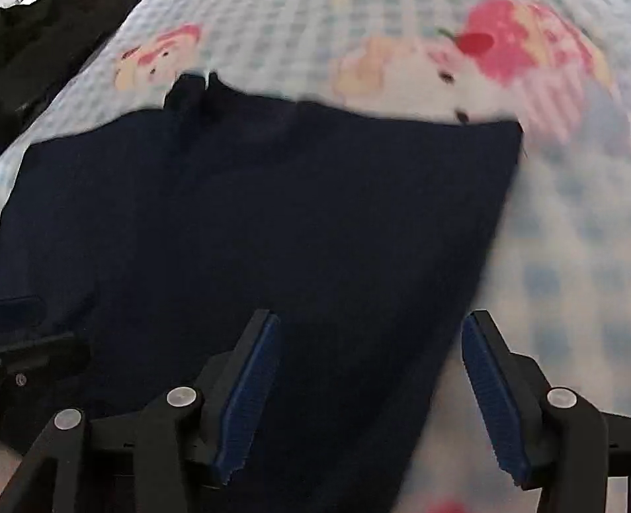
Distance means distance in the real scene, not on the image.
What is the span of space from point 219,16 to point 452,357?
418 mm

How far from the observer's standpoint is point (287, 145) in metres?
0.234

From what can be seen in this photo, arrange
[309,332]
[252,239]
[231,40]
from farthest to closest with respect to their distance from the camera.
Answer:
[231,40], [252,239], [309,332]

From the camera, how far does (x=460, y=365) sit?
0.150 metres

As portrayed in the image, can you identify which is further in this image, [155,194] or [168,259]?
[155,194]

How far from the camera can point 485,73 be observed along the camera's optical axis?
0.244 m

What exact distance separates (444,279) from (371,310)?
0.034 metres

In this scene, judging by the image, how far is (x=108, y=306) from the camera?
0.676 ft

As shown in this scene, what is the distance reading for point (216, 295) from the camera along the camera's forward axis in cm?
19.4

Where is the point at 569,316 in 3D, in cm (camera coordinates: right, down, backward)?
(10.2, 2.7, -14.1)

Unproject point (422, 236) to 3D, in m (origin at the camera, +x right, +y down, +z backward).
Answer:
(0.049, -0.009, -0.179)

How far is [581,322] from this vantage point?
0.138m

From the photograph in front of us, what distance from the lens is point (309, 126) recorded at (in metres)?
0.238

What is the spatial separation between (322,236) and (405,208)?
42 millimetres

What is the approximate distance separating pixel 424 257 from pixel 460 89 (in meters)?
0.139

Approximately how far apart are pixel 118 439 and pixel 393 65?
281 millimetres

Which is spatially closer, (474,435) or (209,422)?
(209,422)

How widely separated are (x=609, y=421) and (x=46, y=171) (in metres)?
0.387

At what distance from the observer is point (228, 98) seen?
0.263m

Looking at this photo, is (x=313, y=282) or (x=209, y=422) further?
(x=313, y=282)

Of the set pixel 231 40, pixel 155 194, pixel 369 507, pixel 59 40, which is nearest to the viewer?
pixel 369 507

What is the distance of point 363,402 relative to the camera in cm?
15.3

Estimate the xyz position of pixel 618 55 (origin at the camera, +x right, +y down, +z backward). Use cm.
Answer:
(22.9, -14.9, -21.7)
